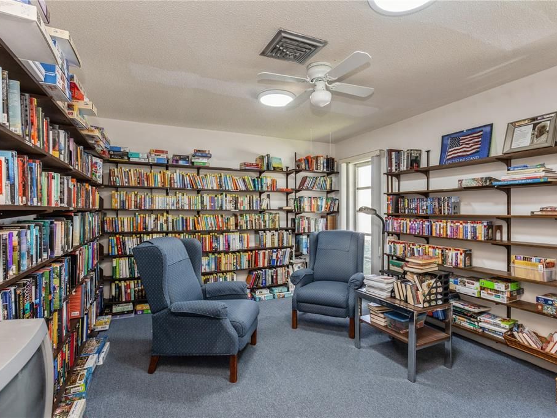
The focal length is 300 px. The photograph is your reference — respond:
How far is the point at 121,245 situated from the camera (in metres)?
3.98

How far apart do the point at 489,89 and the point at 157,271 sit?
3.61 meters

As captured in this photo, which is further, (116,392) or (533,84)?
(533,84)

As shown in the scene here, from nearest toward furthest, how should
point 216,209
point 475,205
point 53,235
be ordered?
point 53,235, point 475,205, point 216,209

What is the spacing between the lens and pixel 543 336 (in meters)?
2.63

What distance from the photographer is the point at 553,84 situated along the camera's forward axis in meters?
2.57

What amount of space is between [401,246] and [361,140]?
194 cm

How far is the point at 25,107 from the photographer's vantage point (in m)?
1.51

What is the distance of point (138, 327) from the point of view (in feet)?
11.4

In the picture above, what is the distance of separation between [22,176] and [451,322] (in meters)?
3.12

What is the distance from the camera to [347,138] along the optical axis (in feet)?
17.3

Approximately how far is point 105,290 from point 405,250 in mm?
3929

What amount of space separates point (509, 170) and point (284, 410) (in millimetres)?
2731

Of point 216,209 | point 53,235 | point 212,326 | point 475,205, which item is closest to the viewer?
point 53,235

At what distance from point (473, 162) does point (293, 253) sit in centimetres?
285

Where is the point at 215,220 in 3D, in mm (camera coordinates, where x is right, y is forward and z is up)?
(-905, 4437, -173)

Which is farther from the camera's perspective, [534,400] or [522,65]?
[522,65]

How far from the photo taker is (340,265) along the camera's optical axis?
3696mm

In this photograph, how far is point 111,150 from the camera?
3968mm

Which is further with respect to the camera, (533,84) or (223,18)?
(533,84)

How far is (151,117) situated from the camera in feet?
13.2

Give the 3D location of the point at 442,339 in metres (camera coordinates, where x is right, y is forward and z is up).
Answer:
(1.36, 2.49, -1.08)

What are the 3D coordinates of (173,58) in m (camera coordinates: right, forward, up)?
(-0.84, 2.46, 1.21)
